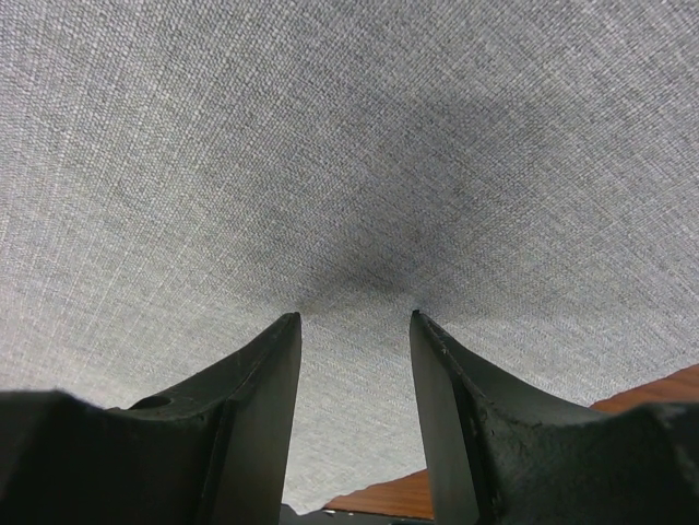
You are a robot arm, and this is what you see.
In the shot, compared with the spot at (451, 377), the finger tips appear higher.
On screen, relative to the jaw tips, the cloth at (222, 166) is higher.
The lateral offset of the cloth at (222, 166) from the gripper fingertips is 3.5 centimetres left.
